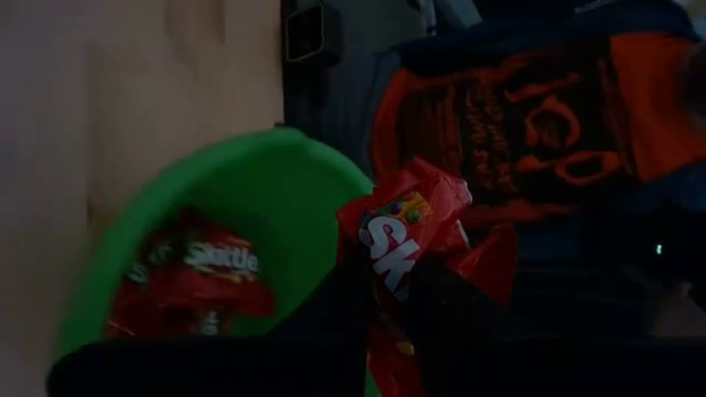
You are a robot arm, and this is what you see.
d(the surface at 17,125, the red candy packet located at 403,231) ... 22 cm.
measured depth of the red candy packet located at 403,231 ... 9 cm.
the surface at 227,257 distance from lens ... 23 cm.
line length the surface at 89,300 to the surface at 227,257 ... 13 cm.
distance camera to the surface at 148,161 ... 24 cm.
